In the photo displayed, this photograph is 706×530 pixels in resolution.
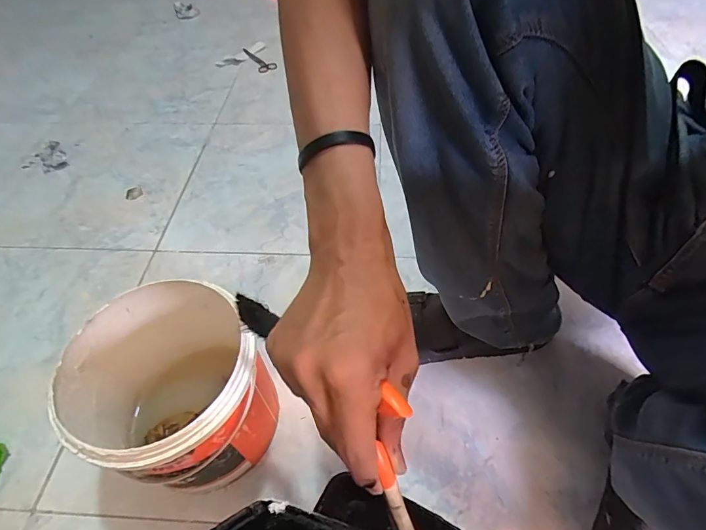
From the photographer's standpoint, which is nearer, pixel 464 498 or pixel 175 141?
pixel 464 498

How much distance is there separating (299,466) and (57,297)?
1.667 ft

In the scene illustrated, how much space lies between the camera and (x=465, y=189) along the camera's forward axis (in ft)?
1.02

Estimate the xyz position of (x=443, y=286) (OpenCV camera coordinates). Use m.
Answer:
(0.090, 0.021, 0.396)

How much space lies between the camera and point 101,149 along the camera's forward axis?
965 mm

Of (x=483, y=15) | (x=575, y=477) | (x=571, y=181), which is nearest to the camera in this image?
(x=483, y=15)

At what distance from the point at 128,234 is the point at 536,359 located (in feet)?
2.43

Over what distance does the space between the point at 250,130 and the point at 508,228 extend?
2.572ft

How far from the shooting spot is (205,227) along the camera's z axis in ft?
2.46

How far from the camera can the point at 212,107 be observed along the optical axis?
1048 mm

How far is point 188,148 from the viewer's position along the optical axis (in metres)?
0.95

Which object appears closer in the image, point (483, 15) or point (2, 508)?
point (483, 15)

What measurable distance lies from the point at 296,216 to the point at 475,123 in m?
0.54

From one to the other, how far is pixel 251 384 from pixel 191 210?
0.51 metres

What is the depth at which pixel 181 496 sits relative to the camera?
469 mm

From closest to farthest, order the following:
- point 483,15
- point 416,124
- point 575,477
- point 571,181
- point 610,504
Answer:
point 483,15, point 416,124, point 571,181, point 610,504, point 575,477

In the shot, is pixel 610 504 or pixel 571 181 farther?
pixel 610 504

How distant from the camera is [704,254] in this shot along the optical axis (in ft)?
0.98

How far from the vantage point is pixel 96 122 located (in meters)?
1.06

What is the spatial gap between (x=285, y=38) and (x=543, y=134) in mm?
192

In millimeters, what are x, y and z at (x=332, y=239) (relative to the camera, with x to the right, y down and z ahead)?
(-13, -16, 255)

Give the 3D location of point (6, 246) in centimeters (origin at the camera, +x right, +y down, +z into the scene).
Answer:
(-67.9, -3.7, 77.9)

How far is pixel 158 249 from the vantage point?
732mm
